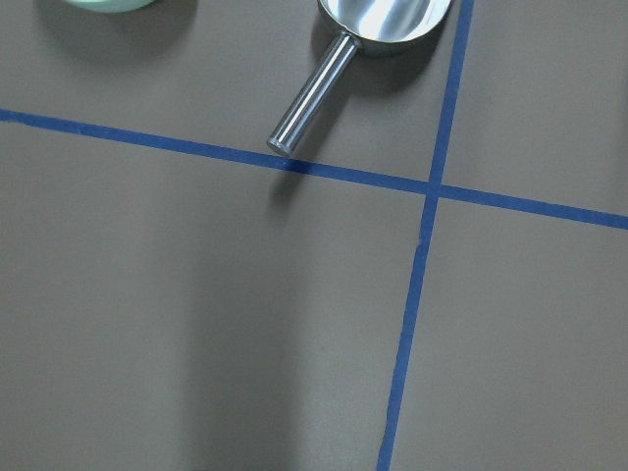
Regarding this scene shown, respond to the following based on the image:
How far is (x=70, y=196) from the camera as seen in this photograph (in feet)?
1.207

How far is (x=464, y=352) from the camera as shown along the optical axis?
352mm

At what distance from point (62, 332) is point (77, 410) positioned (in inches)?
2.53

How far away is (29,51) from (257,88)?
0.192m

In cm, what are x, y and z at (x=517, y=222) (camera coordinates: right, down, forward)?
(15.7, -0.9, 35.2)

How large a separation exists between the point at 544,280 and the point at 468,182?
95mm

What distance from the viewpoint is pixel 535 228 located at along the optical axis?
1.152 feet

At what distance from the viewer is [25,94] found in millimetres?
371

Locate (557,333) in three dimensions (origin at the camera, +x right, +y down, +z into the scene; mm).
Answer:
(187, 76, 349)

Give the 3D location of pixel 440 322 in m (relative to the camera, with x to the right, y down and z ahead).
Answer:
(0.097, 0.069, 0.353)

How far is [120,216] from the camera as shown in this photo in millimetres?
366

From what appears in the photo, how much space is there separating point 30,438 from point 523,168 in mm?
448

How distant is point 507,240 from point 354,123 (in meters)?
0.150

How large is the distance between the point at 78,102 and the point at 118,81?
0.037 metres

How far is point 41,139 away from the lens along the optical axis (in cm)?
36.9

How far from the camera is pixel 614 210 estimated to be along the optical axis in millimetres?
349

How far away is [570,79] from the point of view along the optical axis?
0.351 metres

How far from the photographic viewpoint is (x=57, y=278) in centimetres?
36.7
